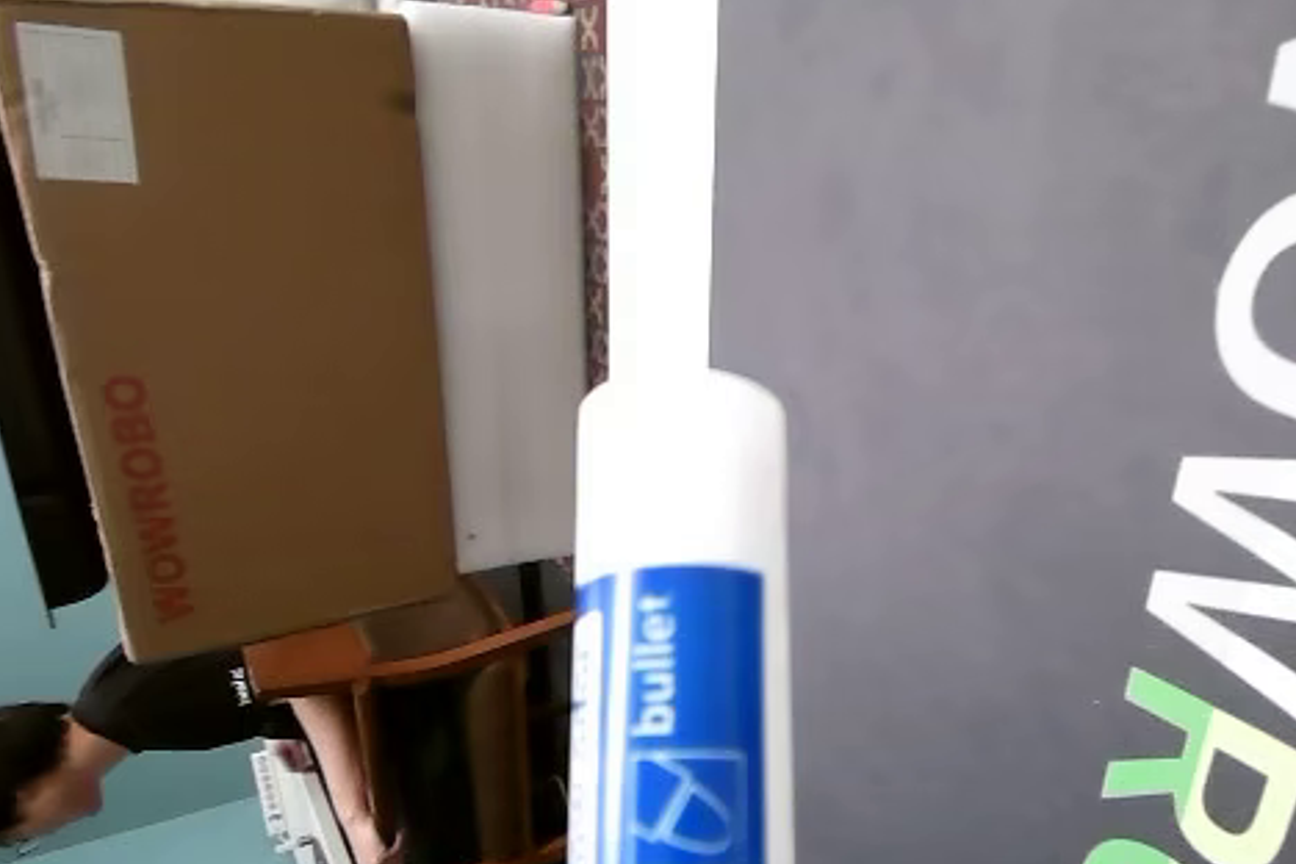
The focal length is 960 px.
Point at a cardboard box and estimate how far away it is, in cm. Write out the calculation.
Position in the image: (217, 173)
Opposite edges: (186, 4), (331, 619)
Span in pixels = √((331 − 186)² + (619 − 4)²) = 632 px
True span ≈ 35.6 cm
Depth = focal length × true span / span in pixels = 960 × 35.6 / 632 = 54.1 cm
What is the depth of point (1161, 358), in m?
0.182
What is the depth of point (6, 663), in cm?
211.3
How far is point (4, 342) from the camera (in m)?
0.514
